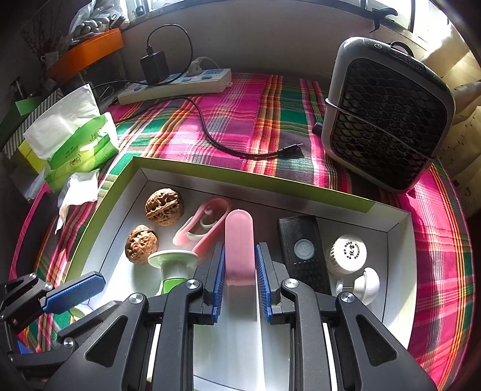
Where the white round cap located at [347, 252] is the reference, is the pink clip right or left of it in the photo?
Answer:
left
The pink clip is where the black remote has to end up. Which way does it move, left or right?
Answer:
left
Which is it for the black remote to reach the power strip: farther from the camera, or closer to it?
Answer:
farther
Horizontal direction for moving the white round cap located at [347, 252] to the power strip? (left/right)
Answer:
left
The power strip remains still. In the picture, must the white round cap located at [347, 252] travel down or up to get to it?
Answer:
up
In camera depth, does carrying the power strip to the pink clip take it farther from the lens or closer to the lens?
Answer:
closer
